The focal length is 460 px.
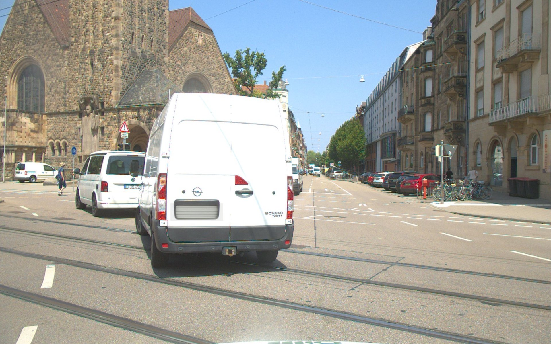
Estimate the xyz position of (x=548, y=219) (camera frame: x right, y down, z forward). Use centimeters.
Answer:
(955, 171, 1647)

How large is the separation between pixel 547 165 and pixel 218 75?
43.9 meters

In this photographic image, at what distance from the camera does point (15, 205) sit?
1760cm

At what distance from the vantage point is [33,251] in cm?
823

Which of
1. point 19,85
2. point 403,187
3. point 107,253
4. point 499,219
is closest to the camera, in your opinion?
point 107,253

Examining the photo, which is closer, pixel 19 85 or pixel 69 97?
pixel 69 97

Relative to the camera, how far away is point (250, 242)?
640 cm

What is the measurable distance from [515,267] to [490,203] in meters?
17.7

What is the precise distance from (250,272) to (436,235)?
6.93m

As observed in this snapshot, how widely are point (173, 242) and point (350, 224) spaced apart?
8.23m

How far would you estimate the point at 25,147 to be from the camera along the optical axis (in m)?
47.1

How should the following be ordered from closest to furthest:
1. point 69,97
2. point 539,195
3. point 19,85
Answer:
point 539,195, point 69,97, point 19,85

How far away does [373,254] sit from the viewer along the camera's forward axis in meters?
8.46

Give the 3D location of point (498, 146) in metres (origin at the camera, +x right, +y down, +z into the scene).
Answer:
(16.07, -1.62, 34.13)

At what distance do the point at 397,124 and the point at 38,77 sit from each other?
49.7 metres

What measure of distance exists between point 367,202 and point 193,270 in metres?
19.3

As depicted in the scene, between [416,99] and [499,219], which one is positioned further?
[416,99]

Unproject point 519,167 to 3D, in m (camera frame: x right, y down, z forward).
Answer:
(14.88, -0.11, 28.85)

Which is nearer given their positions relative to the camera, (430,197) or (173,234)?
(173,234)

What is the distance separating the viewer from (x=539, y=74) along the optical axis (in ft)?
87.1

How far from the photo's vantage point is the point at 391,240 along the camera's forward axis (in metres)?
10.4

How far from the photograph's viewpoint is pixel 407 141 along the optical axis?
202 feet

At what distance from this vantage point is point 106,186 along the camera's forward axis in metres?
13.3
